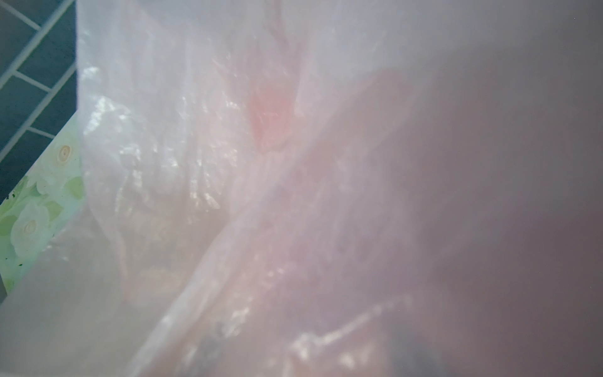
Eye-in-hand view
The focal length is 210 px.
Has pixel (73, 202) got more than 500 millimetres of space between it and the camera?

no

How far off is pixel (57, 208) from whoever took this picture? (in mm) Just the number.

254

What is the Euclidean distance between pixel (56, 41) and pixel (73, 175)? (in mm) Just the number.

155

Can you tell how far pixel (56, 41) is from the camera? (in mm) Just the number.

261

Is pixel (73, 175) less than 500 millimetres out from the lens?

yes

